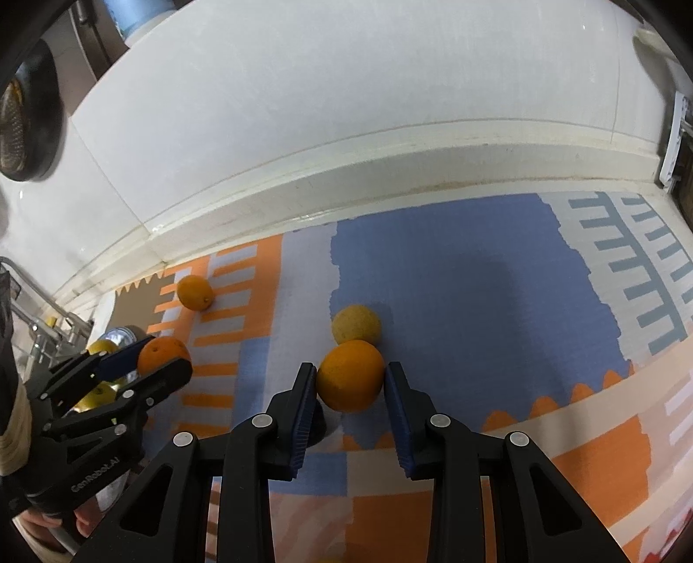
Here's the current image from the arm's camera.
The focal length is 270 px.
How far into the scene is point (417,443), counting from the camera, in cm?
Roughly 6.8 cm.
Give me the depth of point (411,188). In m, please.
It's 0.237 m away.
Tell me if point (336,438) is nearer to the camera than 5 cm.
nope
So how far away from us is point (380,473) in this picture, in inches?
It's roughly 4.3 in from the lens.
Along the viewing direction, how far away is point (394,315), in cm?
The camera is 16.6 cm from point (394,315).
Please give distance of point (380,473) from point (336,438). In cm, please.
Around 3.1 cm.
